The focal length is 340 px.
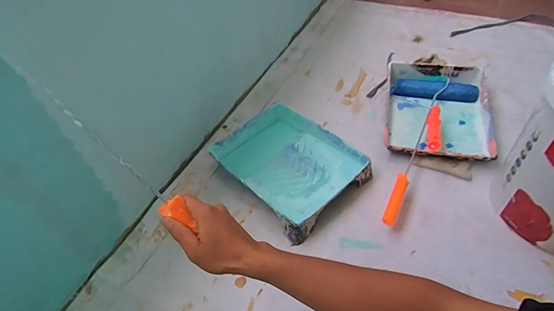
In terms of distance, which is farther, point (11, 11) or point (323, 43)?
point (323, 43)

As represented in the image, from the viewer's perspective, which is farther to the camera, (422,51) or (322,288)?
(422,51)

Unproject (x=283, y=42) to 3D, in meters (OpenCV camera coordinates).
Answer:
(0.022, -0.406, 1.205)

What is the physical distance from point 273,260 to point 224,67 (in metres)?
0.690

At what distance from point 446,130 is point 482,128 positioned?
0.085 m

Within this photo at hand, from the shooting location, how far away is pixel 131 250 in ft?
2.591

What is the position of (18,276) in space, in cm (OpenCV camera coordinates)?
(-46.8, 22.0, 61.1)

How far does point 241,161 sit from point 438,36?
0.865 metres

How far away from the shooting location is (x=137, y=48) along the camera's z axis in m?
0.719

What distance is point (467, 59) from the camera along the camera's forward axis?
1.160 meters

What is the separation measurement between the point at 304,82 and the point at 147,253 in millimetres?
720

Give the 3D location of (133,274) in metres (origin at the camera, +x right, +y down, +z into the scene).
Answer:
(-0.322, 0.267, 0.754)

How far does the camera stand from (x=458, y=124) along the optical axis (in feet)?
2.990

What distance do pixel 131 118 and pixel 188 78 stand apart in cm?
19.0

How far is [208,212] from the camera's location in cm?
42.8

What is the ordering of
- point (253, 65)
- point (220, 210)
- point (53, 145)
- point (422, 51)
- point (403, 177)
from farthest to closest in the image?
point (422, 51)
point (253, 65)
point (403, 177)
point (53, 145)
point (220, 210)

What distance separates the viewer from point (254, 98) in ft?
3.558

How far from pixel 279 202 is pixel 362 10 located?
35.98 inches

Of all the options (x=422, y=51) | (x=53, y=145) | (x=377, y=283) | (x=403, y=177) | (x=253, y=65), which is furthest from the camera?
(x=422, y=51)

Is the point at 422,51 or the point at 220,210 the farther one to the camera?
the point at 422,51

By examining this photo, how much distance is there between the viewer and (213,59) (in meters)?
0.917

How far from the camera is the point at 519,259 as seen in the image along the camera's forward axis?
689mm

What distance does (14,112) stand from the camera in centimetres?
51.7
